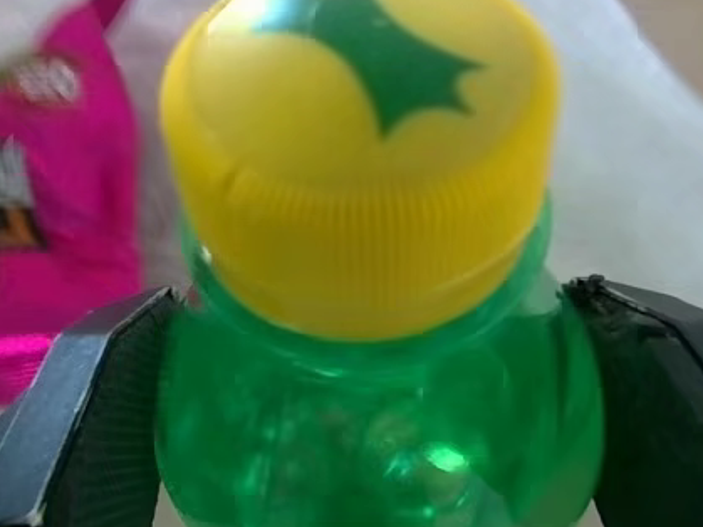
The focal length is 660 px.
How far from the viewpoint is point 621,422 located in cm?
7.9

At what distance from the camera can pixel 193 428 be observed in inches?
3.11

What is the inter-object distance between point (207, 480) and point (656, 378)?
52 millimetres

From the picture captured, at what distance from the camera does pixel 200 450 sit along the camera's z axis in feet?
0.258

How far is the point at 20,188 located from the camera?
187 mm

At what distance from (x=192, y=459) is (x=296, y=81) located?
0.047 m

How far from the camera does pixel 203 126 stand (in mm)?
60

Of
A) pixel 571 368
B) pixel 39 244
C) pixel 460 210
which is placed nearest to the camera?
pixel 460 210

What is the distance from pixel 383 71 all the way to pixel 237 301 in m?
0.028

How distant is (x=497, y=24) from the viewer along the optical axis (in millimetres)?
65

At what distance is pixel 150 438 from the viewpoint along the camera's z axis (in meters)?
0.081

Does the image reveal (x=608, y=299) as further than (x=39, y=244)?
No

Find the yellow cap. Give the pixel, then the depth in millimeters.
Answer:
[356,136], 59 millimeters

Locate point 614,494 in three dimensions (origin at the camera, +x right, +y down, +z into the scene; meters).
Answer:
(0.032, 0.028, 0.083)

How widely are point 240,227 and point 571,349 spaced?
4.5 cm

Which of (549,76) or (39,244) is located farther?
(39,244)

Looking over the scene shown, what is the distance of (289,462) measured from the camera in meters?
0.073

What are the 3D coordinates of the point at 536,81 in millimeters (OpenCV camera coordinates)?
(17, -17, 62)
